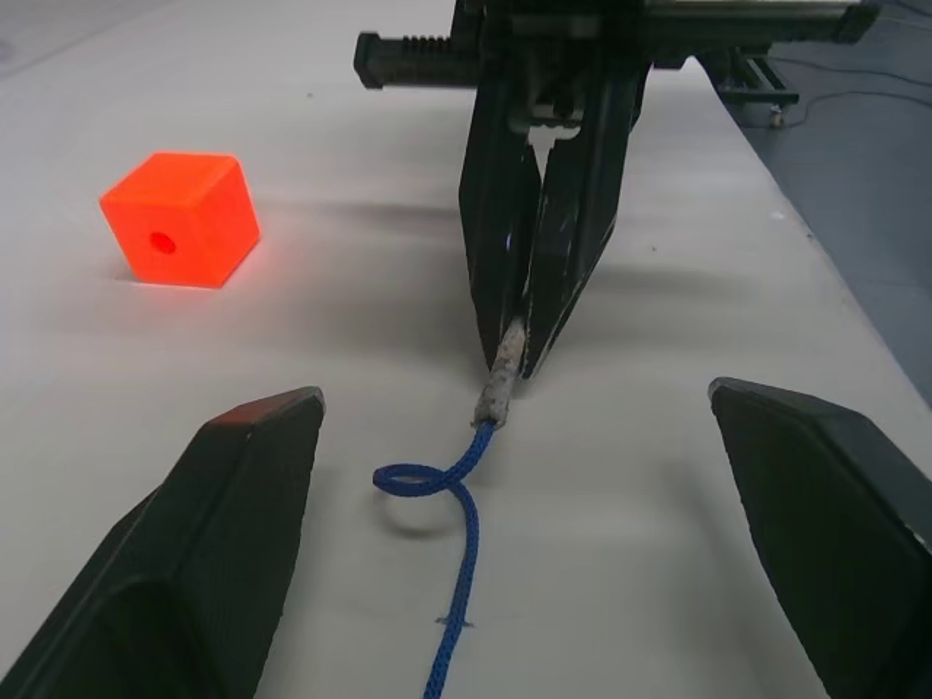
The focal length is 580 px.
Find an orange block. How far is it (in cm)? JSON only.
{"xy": [179, 214], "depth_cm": 15.3}
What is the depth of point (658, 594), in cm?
9.8
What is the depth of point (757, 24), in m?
0.111
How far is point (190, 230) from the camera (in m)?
0.157
